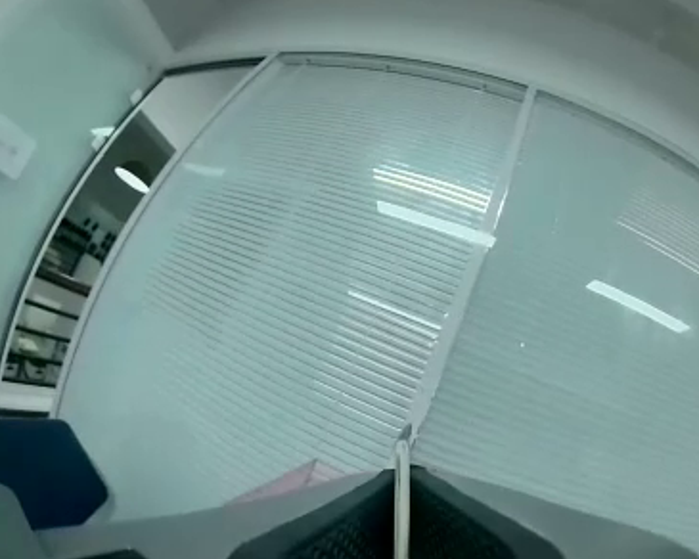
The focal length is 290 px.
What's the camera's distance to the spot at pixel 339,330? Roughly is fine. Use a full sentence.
From the lens, the spot at pixel 339,330 is about 66 centimetres away.

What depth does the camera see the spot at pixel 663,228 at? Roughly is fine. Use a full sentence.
The spot at pixel 663,228 has a depth from the camera of 57 centimetres.

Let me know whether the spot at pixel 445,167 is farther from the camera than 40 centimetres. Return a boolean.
true

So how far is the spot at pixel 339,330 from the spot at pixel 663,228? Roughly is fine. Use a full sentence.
The distance separating the spot at pixel 339,330 and the spot at pixel 663,228 is roughly 101 centimetres.

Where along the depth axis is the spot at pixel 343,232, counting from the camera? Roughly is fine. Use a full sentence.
The spot at pixel 343,232 has a depth from the camera of 77 centimetres.

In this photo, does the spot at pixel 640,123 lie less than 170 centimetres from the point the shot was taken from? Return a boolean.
true

